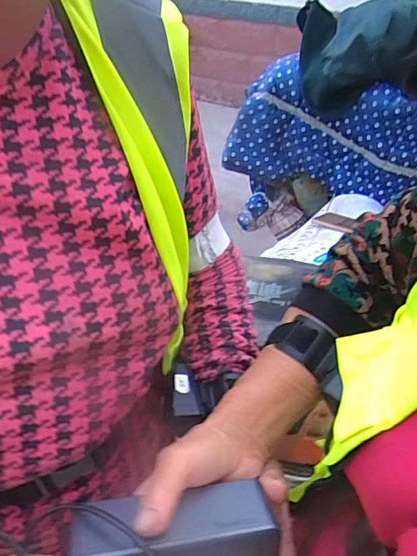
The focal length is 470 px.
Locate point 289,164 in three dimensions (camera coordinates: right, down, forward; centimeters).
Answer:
(27.2, -37.9, 157.7)

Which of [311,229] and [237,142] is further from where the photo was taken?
[237,142]

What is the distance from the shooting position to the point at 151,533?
270mm

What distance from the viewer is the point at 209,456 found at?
0.321m

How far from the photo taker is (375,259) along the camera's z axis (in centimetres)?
36.4

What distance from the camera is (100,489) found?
45.1 centimetres

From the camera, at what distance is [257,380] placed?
36.5 cm

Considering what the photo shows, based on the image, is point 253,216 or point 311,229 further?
point 253,216

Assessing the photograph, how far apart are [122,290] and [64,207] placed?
0.074 m

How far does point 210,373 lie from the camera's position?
455 millimetres

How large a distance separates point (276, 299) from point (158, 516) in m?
0.526

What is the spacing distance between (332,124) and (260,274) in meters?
0.887

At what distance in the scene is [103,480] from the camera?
44.8 cm

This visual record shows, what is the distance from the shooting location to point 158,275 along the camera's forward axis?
38.9cm

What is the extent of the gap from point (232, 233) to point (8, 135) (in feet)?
7.548

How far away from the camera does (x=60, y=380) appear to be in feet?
1.181

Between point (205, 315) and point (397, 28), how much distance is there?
116.3 cm

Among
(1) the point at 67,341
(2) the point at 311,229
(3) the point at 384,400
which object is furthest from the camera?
(2) the point at 311,229

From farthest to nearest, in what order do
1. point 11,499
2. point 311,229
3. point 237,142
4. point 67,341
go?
point 237,142, point 311,229, point 11,499, point 67,341

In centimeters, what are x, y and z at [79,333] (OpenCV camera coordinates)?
(-9.4, 4.1, 34.6)

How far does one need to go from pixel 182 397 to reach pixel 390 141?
49.43 inches

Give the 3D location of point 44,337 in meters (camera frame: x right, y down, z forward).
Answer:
(-0.114, 0.042, 0.333)

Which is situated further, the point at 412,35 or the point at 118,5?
the point at 412,35
